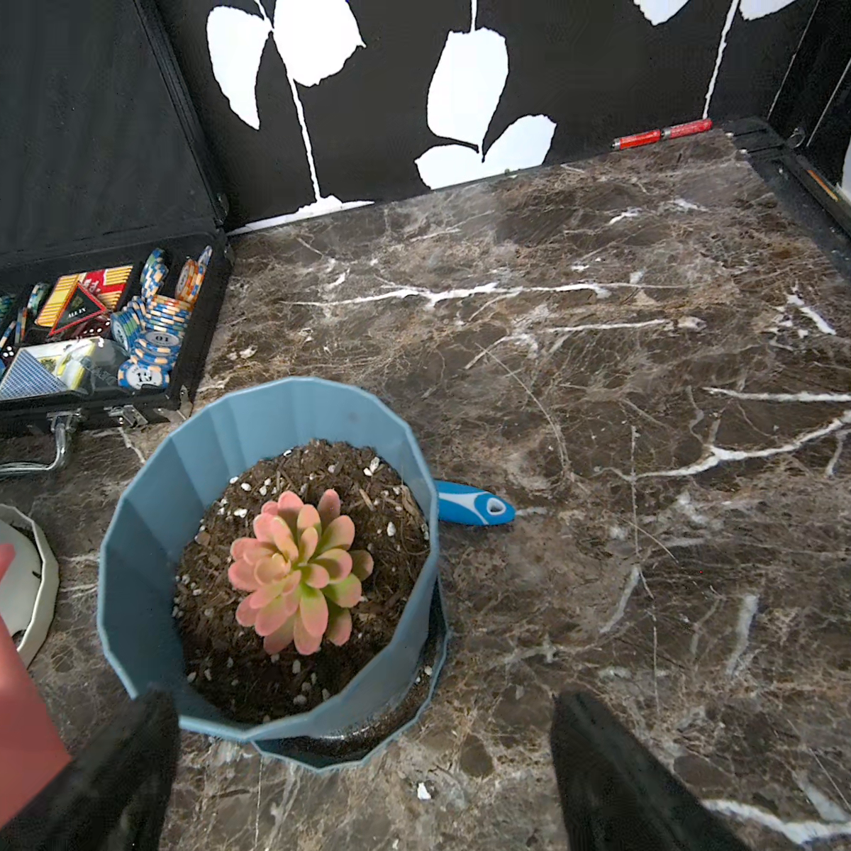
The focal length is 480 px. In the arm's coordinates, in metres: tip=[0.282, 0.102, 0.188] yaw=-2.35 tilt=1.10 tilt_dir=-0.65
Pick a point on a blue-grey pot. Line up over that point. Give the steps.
Blue-grey pot: pixel (154, 515)
Where the gripper would land: (446, 766)
Gap right in the picture ≈ -0.114 m
Gap up in the picture ≈ 0.084 m
Picture right, in the arm's axes = (cos(yaw), sin(yaw)) = (cos(-2.35), sin(-2.35)) = (-0.703, -0.711)
Picture up, in the arm's axes = (-sin(yaw), cos(yaw)) = (0.711, -0.703)
Move = gap right · picture right + gap up · picture up = -0.114 · (-0.703, -0.711) + 0.084 · (0.711, -0.703) = (0.140, 0.022) m
Goal = tip + move = (0.282, 0.102) + (0.140, 0.022) = (0.422, 0.124) m
Distance to move = √(0.140² + 0.022²) = 0.142 m
Lined up before the move (within 0.02 m)? 0.142 ≥ 0.02, so no
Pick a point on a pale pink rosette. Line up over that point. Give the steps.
Pale pink rosette: pixel (298, 571)
Where the gripper would land: (446, 766)
Gap right in the picture ≈ -0.043 m
Gap up in the picture ≈ 0.055 m
Picture right, in the arm's axes = (cos(yaw), sin(yaw)) = (cos(-2.35), sin(-2.35)) = (-0.703, -0.711)
Picture up, in the arm's axes = (-sin(yaw), cos(yaw)) = (0.711, -0.703)
Move = gap right · picture right + gap up · picture up = -0.043 · (-0.703, -0.711) + 0.055 · (0.711, -0.703) = (0.069, -0.008) m
Goal = tip + move = (0.282, 0.102) + (0.069, -0.008) = (0.351, 0.094) m
Distance to move = √(0.069² + (-0.008)²) = 0.069 m
Lined up before the move (within 0.02 m)? 0.069 ≥ 0.02, so no
